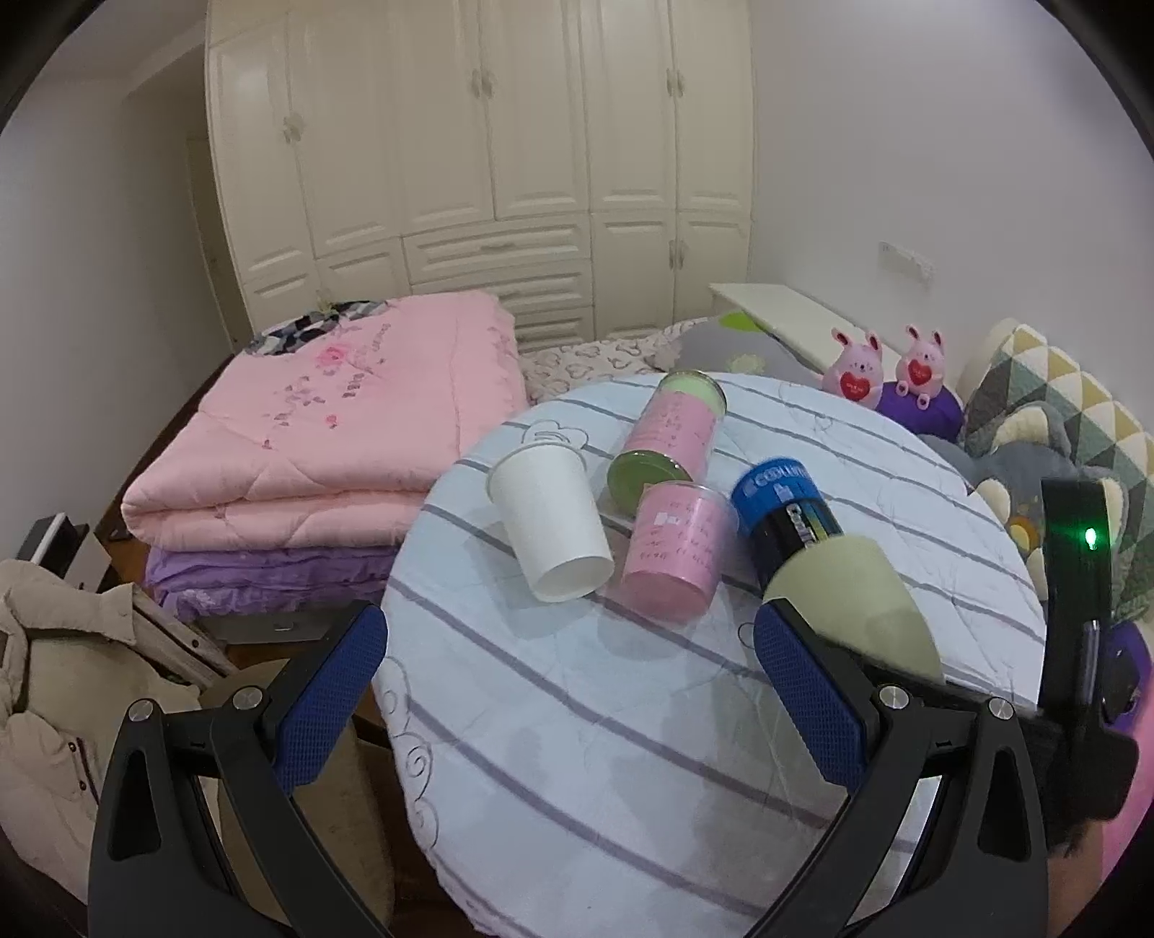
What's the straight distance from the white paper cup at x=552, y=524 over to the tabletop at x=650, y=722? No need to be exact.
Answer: 0.13 meters
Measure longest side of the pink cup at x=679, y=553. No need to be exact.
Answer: 0.09 meters
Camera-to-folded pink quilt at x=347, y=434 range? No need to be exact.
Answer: 0.73 meters
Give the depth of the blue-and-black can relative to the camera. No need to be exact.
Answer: 0.25 meters
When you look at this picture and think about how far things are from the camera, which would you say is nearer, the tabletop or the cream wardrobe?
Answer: the tabletop
